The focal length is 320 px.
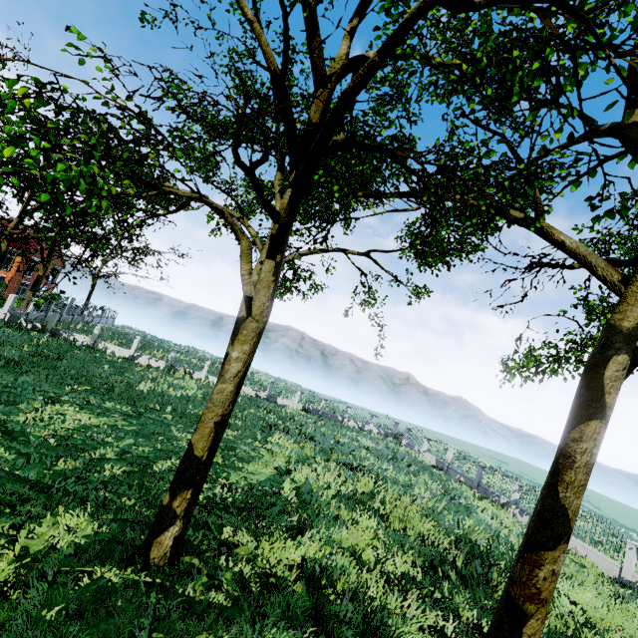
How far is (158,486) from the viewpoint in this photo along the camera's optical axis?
32.7 ft

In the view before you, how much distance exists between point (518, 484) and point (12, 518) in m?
26.4

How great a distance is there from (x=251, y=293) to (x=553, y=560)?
9582 mm

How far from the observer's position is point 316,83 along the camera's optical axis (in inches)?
347

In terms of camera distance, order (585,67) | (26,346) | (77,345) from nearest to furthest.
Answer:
(585,67) < (26,346) < (77,345)

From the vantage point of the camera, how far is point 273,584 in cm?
767

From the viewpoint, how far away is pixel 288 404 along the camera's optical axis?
107 feet

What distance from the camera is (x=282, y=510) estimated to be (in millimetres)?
11398

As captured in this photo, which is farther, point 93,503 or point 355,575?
point 355,575

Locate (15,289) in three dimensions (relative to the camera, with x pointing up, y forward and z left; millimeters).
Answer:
(3509, 38062, 36219)

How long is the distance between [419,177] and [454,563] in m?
13.5

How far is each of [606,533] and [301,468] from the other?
95.2 ft

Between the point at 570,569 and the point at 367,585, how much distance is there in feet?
47.6

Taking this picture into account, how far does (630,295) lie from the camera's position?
7.75m

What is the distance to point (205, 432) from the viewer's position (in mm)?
7750

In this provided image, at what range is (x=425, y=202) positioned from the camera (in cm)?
920

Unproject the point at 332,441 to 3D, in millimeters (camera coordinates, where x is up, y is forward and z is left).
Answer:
(-9217, 24078, -1016)

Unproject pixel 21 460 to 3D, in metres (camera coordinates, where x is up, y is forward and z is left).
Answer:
(-3.91, 8.84, 8.25)

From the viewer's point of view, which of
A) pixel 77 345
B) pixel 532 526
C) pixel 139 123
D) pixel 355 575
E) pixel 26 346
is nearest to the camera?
pixel 139 123

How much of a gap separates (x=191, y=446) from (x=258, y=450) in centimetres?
1012

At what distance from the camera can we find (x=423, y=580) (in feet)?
31.5

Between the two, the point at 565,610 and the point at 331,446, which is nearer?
the point at 565,610

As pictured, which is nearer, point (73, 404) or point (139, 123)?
point (139, 123)
